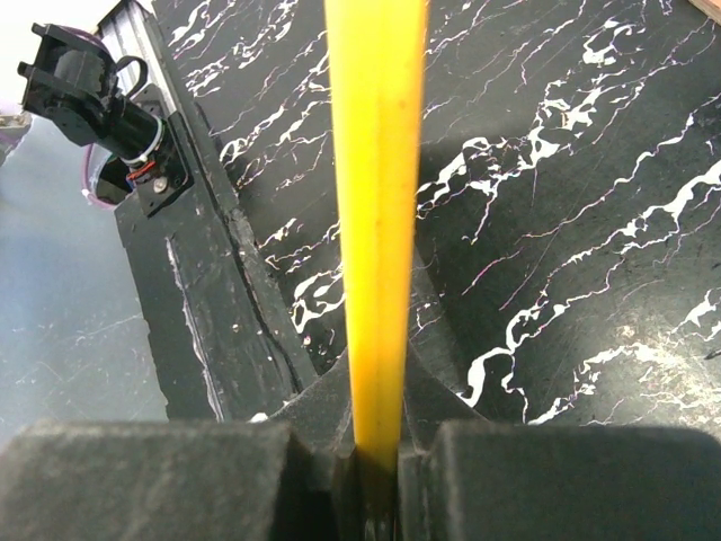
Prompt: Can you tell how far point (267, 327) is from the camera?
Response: 42.6 centimetres

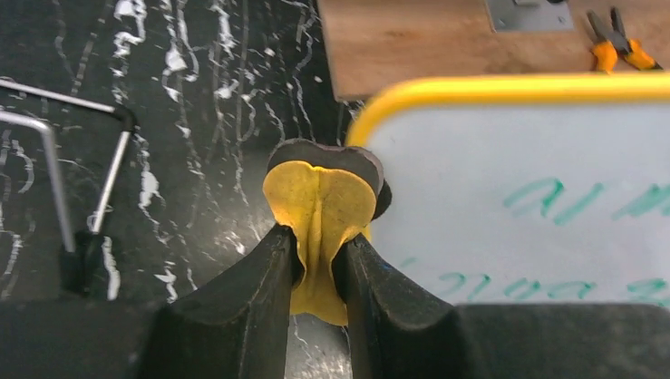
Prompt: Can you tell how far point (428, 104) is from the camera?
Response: 10.9 centimetres

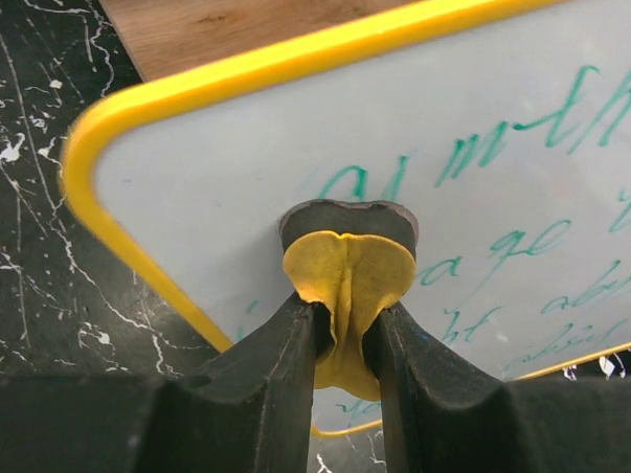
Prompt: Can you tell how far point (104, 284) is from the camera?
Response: 29.4 centimetres

